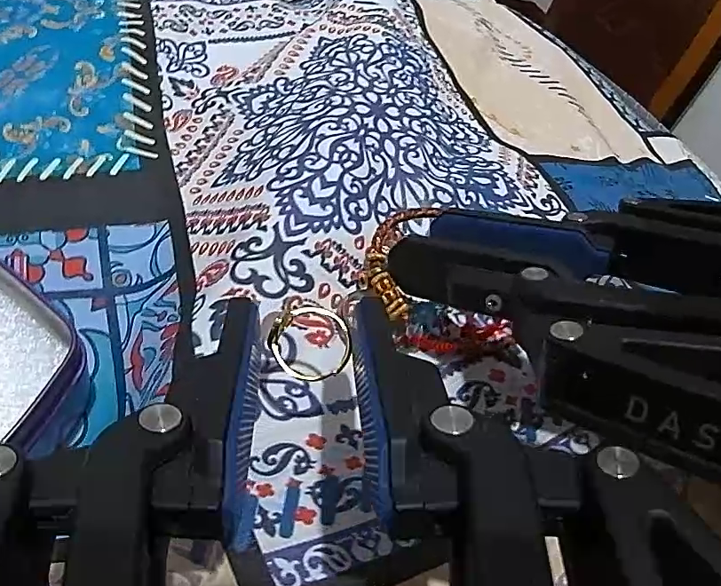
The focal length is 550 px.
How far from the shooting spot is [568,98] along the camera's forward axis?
332mm

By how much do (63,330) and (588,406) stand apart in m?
0.129

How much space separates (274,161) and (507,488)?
0.153 metres

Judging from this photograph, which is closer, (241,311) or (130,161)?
(241,311)

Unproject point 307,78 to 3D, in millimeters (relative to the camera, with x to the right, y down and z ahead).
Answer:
(-23, -97, 233)

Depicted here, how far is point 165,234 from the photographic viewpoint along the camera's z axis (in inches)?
7.79

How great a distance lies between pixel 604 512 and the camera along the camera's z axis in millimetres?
66

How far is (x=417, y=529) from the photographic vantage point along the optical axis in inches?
3.00

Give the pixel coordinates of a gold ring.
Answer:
(310,342)

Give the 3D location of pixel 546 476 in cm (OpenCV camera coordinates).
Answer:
(2.9, 2.9, 7.8)

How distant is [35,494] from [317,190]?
13.7 cm

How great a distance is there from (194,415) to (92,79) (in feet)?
0.671

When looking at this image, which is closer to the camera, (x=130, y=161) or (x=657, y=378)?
(x=657, y=378)

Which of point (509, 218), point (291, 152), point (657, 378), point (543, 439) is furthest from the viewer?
point (291, 152)

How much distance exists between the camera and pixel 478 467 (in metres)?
0.076

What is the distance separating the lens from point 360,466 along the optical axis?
13.2 centimetres

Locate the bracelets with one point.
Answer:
(388, 287)

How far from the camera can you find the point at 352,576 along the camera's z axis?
110mm

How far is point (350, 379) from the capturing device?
0.500 ft
